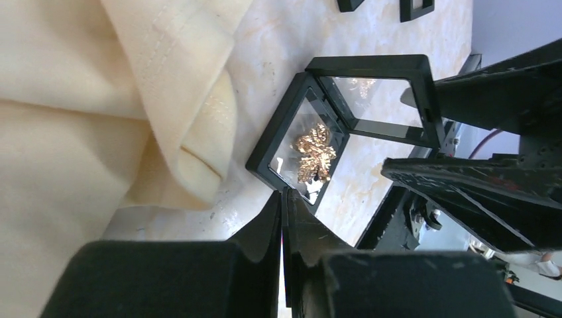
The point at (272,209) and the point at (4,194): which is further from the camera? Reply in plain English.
I think the point at (272,209).
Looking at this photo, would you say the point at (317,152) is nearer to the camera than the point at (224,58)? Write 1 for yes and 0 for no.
0
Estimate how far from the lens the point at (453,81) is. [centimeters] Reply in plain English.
The camera is 16.5 cm from the point at (453,81).
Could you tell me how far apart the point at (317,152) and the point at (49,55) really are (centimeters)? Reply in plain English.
They're about 14.2 cm apart.
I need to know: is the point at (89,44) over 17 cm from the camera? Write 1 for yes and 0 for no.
0
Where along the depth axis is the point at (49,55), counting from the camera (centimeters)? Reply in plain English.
Its depth is about 7.1 cm.
